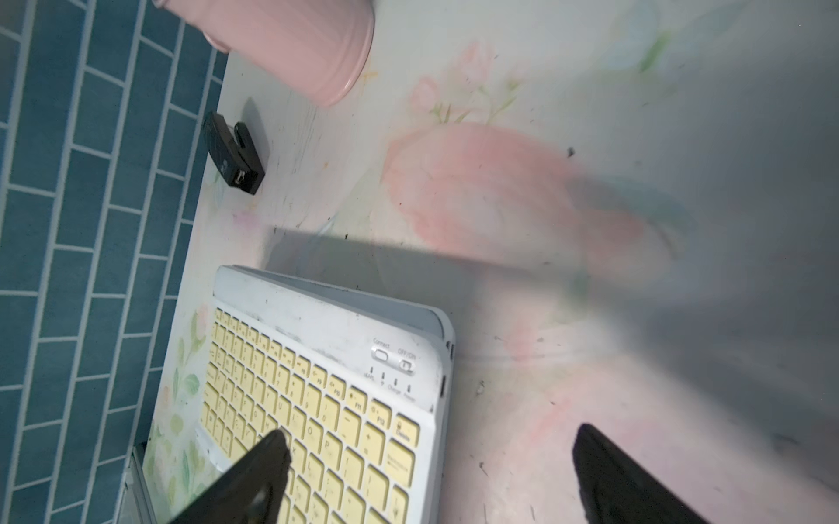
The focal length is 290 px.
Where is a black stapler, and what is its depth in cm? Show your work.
Position in the image: (234, 157)
Endpoints: (216, 112), (249, 193)
Apparent size = sqrt((249 - 216)**2 + (193 - 112)**2) = 87 px
True size ~ 9.8 cm
Depth = focal length * true size / apparent size = 290 * 9.8 / 87 = 32.7 cm
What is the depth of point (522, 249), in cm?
14.8
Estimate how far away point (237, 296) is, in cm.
24.6
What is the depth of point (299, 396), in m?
0.19
